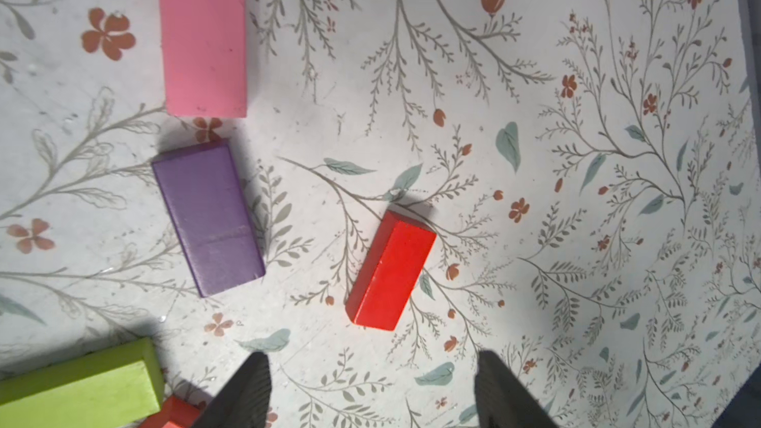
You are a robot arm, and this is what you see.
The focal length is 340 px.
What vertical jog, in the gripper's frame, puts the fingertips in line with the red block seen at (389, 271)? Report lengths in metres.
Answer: down: 0.039
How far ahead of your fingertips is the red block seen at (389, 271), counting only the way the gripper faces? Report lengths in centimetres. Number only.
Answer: 8.0
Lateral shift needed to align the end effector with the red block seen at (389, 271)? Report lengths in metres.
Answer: right: 0.011
